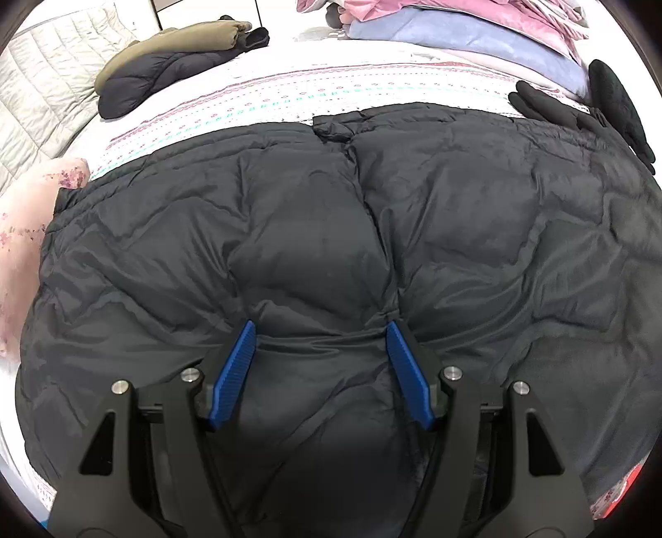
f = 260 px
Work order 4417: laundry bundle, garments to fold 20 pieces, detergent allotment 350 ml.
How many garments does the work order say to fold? The work order lists 20 pieces to fold.
point (315, 445) further from lens than point (181, 347)
Answer yes or no. No.
How far back from the lens is the large black puffer jacket located at (331, 248) (centimetres)? Round it. About 12 centimeters.
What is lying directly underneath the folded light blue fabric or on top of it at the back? Pink fabric is on top of it.
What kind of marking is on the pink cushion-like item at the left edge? It has a floral print in darker pinkish tones.
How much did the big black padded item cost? I can't tell its price from the photo.
